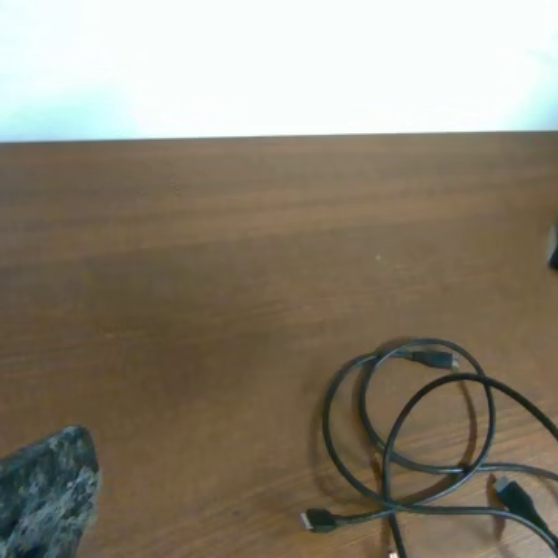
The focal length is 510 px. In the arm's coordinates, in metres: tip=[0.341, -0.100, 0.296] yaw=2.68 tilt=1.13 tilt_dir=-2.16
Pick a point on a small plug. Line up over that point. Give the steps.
Small plug: at (510, 493)
Going straight down, the gripper lands: below the image
Error right in the image ≈ 0.231 m
Error up in the image ≈ 0.085 m
Image right, in the arm's axes = (cos(yaw), sin(yaw)) = (cos(2.68), sin(2.68)) = (-0.895, 0.445)
Image up, in the arm's axes = (-sin(yaw), cos(yaw)) = (-0.445, -0.895)
Move = error right * image right + error up * image up = 0.231 * (-0.895, 0.445) + 0.085 * (-0.445, -0.895) = (-0.245, 0.027) m
Goal = tip + move = (0.341, -0.100) + (-0.245, 0.027) = (0.096, -0.073) m
Length of the move = sqrt((-0.245)^2 + 0.027^2) = 0.246 m
Lined up before moving (within 0.02 m)? 0.246 >= 0.02, so no
